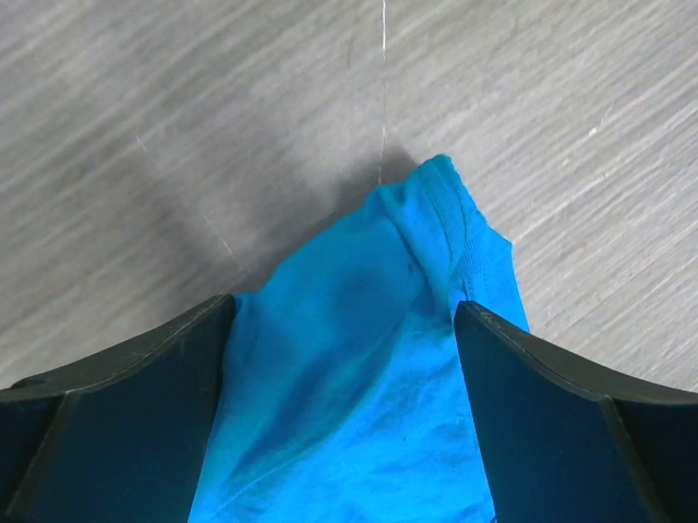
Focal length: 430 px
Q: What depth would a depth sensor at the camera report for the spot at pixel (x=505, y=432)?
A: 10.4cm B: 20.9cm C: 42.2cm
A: A
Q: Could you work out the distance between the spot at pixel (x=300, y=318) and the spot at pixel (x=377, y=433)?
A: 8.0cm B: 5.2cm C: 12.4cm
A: B
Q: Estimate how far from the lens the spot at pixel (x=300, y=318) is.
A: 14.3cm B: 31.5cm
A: A
